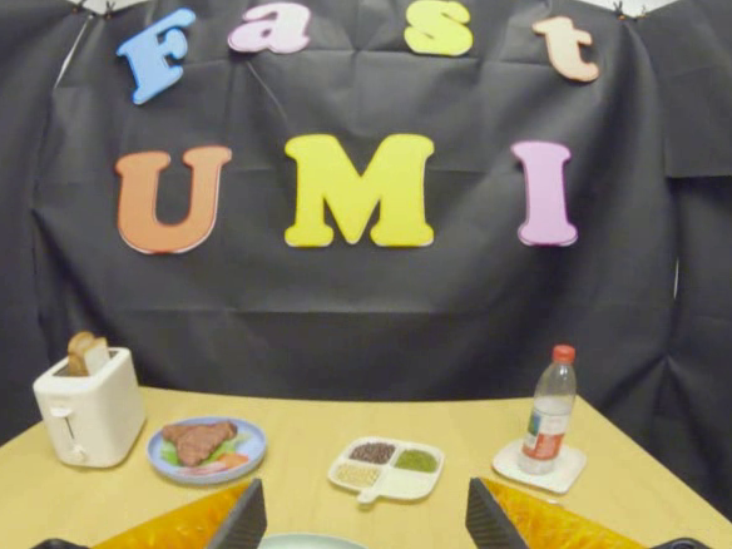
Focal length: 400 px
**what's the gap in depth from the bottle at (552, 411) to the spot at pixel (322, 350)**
~46.8 centimeters.

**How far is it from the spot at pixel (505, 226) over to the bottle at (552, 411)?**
~59.5 centimeters.

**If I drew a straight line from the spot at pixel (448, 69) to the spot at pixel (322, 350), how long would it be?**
~89.9 centimeters.

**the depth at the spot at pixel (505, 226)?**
~94.9 centimeters.

